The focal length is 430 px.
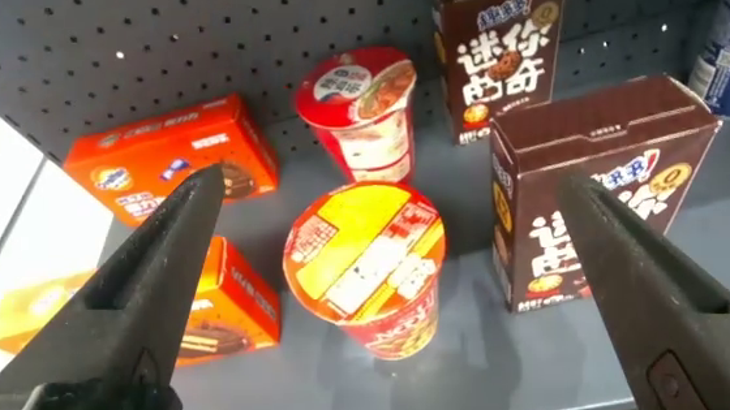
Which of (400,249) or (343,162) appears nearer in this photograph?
(400,249)

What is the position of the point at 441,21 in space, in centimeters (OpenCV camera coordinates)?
(5.8, -14.0, 32.6)

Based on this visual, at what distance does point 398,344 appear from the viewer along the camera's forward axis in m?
0.275

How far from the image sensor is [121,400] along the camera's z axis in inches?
2.67

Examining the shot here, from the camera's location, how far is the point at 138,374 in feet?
0.244

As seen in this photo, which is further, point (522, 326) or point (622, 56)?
point (622, 56)

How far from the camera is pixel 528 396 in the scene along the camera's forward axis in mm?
275

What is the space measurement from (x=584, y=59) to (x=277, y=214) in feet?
1.113

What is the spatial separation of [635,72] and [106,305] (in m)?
0.504

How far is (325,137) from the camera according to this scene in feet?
1.127

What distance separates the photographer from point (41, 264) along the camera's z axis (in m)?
2.097

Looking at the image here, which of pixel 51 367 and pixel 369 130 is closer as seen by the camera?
pixel 51 367

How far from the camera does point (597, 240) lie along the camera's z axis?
0.101m

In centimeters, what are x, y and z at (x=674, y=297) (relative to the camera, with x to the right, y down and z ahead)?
(5.6, 1.7, 7.8)

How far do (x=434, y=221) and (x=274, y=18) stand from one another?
23.1 centimetres

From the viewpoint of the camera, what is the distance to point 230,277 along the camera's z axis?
0.273 meters

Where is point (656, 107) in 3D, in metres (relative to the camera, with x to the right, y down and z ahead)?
(0.138, -0.046, 0.204)

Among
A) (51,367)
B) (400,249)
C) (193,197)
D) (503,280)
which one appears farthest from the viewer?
(503,280)

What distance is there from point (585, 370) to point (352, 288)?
0.168 metres

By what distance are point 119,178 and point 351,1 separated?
0.917ft

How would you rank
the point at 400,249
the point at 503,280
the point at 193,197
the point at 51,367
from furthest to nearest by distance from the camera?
1. the point at 503,280
2. the point at 400,249
3. the point at 193,197
4. the point at 51,367

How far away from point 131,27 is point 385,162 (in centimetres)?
23.8

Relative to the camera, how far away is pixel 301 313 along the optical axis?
1.156ft
